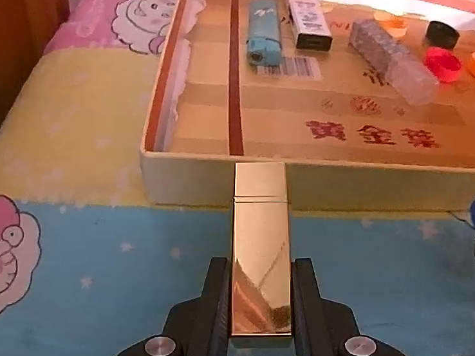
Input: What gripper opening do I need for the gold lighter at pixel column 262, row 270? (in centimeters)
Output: 1.7 centimeters
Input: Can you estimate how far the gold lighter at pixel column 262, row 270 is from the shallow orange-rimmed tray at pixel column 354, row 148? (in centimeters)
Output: 9.9 centimeters
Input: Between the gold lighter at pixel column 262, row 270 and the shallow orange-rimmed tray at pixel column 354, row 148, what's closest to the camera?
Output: the gold lighter
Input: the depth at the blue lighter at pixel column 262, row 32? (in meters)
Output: 0.259 meters
